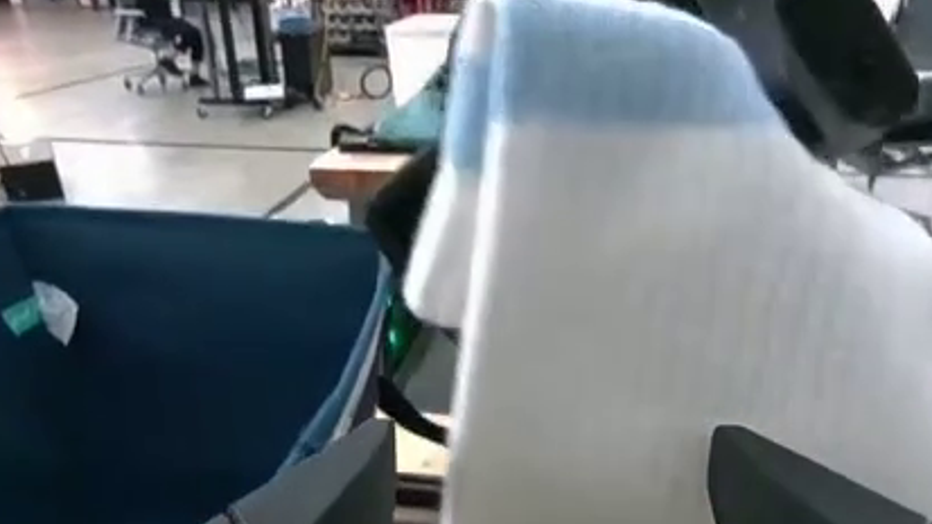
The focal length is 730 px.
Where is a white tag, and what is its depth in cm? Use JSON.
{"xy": [57, 303], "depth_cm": 47.8}
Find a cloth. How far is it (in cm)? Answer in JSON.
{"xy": [682, 290], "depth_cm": 10.8}
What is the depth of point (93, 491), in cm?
52.0
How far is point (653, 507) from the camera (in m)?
0.109
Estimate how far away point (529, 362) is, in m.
0.104
